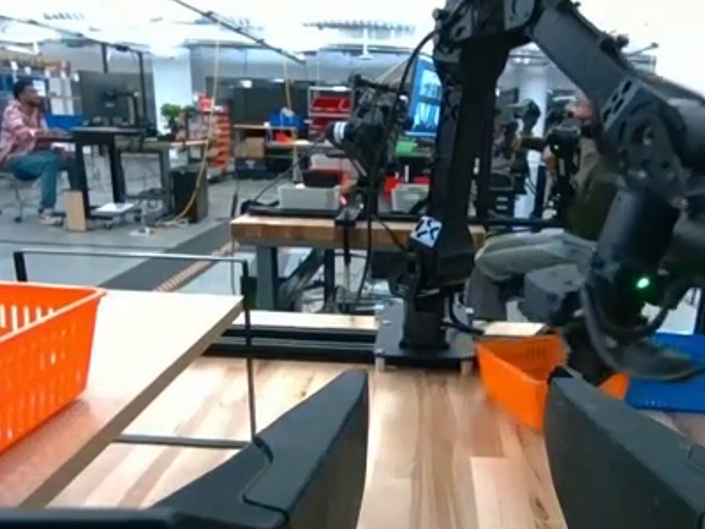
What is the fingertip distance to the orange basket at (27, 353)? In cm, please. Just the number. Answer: 23.7
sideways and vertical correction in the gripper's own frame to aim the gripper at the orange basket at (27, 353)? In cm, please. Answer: 18.6 left, 5.6 down
